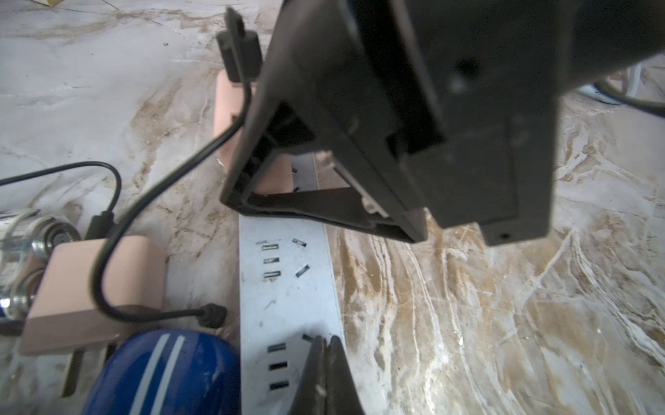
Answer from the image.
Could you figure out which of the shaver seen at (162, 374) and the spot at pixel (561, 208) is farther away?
the spot at pixel (561, 208)
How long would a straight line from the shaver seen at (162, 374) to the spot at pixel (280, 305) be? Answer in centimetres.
approx. 4.7 centimeters
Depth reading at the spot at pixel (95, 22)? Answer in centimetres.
approx. 20.7 centimeters
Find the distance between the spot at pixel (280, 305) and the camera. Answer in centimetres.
approx. 10.1 centimeters
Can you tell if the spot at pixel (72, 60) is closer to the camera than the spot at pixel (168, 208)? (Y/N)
N
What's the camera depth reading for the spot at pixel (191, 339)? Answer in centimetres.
approx. 9.5 centimeters
